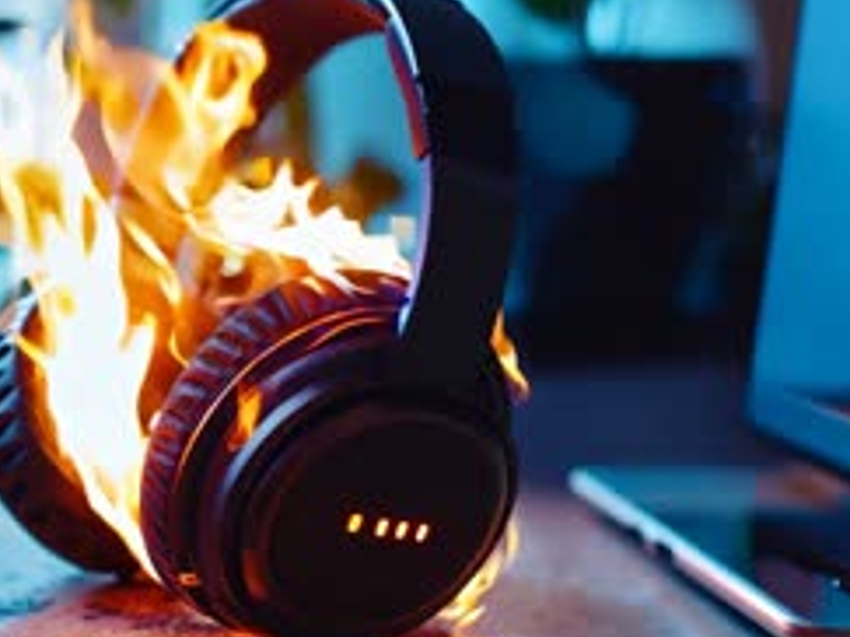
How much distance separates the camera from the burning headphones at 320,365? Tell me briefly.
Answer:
From the viewpoint of this photo, the burning headphones at 320,365 is 88.8 cm away.
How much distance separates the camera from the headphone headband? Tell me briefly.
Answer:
From the viewpoint of this photo, the headphone headband is 88.4 cm away.
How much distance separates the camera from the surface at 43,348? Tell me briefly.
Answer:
From the viewpoint of this photo, the surface at 43,348 is 101.0 cm away.
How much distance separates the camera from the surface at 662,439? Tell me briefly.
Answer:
From the viewpoint of this photo, the surface at 662,439 is 165.0 cm away.
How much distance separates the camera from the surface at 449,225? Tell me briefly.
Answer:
From the viewpoint of this photo, the surface at 449,225 is 87.6 cm away.
